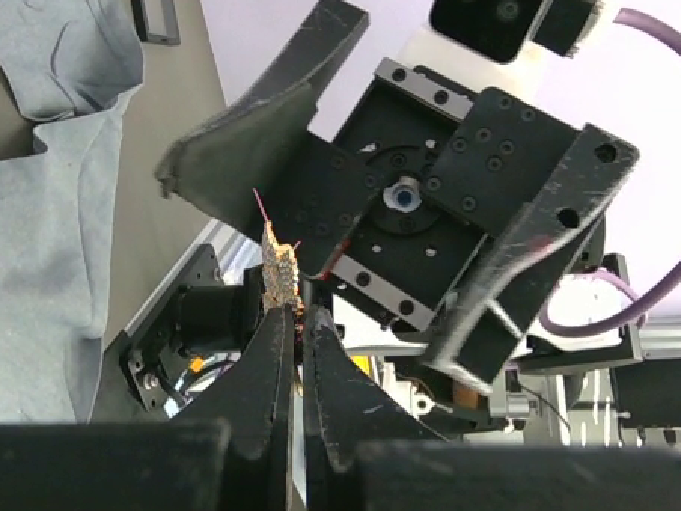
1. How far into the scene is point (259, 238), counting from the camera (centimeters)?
Approx. 23.9 centimeters.
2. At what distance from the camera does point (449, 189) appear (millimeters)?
Approx. 229 millimeters.
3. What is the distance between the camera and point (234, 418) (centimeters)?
Approx. 8.1 centimeters.
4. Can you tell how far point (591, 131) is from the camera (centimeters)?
Approx. 21.3 centimeters.
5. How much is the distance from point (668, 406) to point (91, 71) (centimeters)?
Approx. 81.4 centimeters.
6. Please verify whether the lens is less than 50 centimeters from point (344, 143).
Yep.
